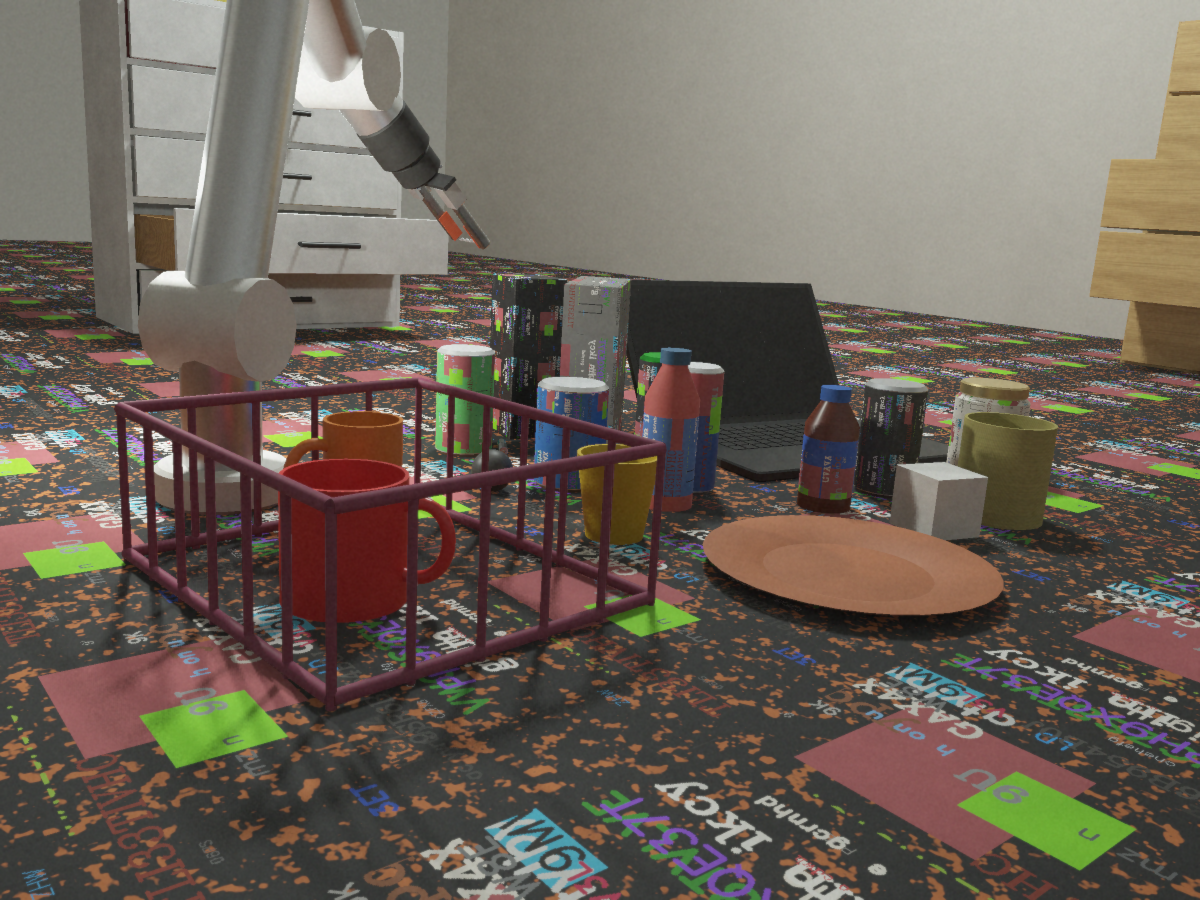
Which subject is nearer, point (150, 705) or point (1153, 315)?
point (150, 705)

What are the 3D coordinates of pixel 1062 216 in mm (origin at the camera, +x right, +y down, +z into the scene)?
(1421, -717, 3151)

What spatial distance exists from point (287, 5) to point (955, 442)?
0.869 metres

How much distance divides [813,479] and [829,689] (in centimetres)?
41.5

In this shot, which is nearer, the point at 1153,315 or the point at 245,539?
the point at 245,539

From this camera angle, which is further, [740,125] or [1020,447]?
[740,125]

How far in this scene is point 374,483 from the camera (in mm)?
769

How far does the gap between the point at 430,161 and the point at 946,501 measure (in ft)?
2.513

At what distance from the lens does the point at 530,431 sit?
1.292 metres

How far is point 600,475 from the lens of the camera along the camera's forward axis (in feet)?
2.894

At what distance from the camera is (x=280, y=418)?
132.3 centimetres

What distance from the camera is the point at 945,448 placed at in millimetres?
1324

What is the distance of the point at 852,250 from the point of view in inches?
148.25

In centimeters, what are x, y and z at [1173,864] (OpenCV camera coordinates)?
(27.2, 19.6, 48.6)

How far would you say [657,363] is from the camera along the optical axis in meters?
1.104

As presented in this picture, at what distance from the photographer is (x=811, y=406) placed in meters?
1.479

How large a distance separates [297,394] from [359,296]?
1448mm
